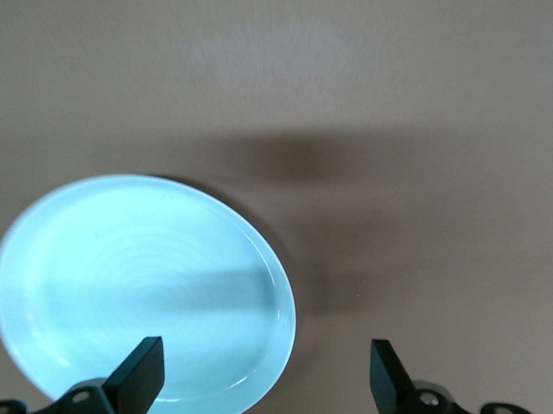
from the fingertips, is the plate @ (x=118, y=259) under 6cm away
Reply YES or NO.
NO
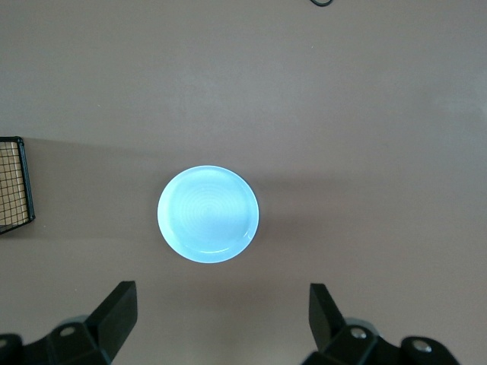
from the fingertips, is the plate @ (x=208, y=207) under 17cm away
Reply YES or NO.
NO
